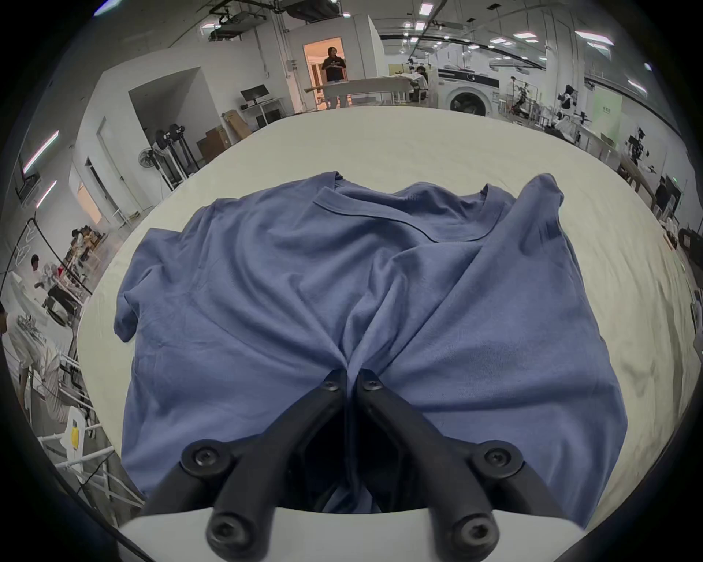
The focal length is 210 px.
Input: Tell me how far into the scene the surface at x=357, y=220 sits, measured from the camera. In metres, please.
Output: 0.211
Input: The surface at x=464, y=139 — depth in metres?
Output: 0.326
Input: Please tell me the depth of the surface at x=402, y=302 as seen from the camera. In metres, please.
Output: 0.166
Input: Please tell me whether the surface at x=269, y=216 or the surface at x=278, y=364 is farther from the camera.
Output: surface at x=269, y=216
